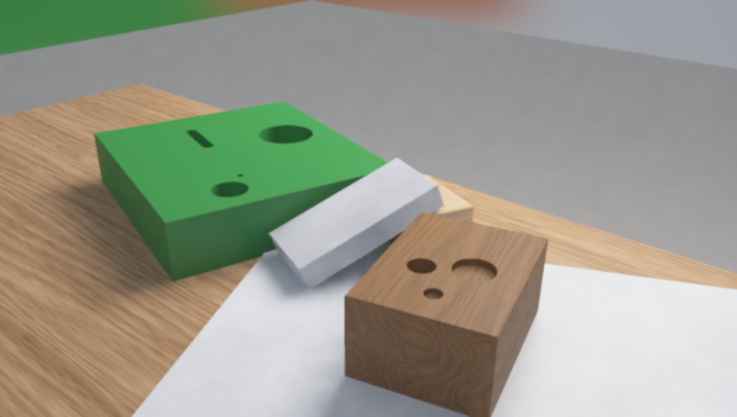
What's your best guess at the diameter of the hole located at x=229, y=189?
3 centimeters.
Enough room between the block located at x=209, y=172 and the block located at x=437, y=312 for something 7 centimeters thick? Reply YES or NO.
YES.
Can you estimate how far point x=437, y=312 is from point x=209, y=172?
27 centimeters.
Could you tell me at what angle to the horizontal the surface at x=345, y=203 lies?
21°.
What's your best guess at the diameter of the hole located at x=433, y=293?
1 centimeter.
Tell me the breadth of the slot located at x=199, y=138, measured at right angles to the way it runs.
1 centimeter.
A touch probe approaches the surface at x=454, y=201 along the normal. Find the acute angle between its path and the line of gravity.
0°.
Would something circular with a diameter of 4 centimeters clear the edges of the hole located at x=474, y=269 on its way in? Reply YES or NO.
NO.
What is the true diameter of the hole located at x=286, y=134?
5 centimeters.
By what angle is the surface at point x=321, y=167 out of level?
0°.
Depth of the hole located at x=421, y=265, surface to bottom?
1 centimeter.
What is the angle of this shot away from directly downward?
64°.
